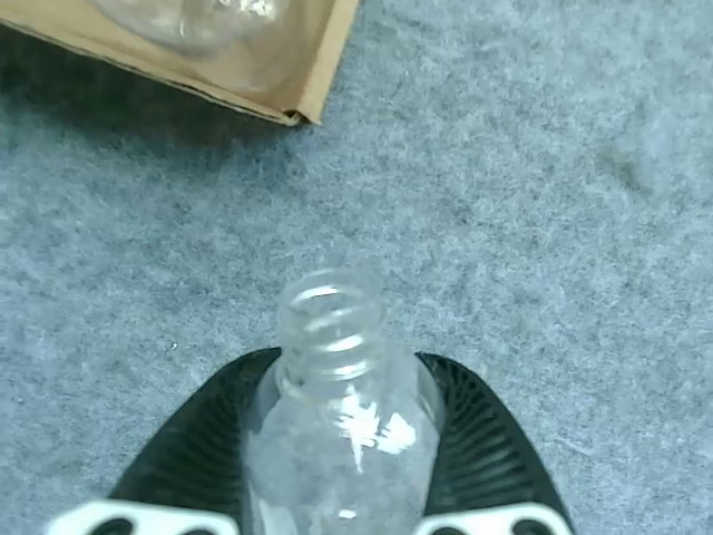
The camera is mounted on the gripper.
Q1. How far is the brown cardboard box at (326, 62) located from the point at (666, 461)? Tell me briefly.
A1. roughly 0.213 meters

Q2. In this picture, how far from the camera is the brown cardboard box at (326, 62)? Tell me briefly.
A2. 0.128 meters or so.

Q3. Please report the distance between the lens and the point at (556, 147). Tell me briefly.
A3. I'd say 0.180 meters.

